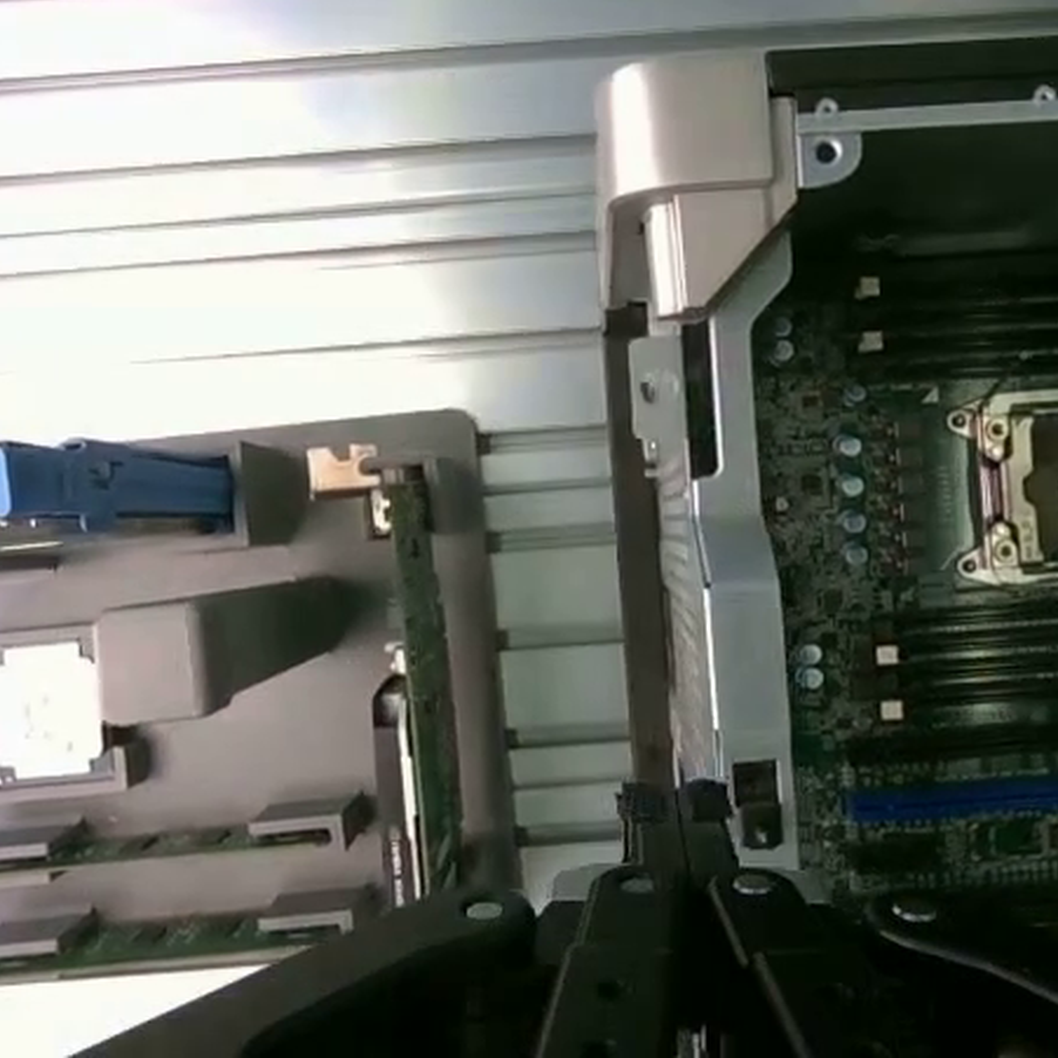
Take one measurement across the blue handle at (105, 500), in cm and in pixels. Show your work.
True span ≈ 2.5 cm
Endpoints: (105, 442), (105, 533)
Span in the image = 533 - 442 = 91 px
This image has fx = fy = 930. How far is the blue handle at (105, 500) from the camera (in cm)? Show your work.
Distance = focal length × true span / span in the image = 930 × 2.5 / 91 = 25.5 cm
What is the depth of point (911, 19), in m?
0.372
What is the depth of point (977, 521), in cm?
35.5
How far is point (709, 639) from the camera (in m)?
0.205
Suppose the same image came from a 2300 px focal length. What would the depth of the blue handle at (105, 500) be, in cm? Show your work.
Distance = focal length × true span / span in the image = 2300 × 2.5 / 91 = 63.2 cm
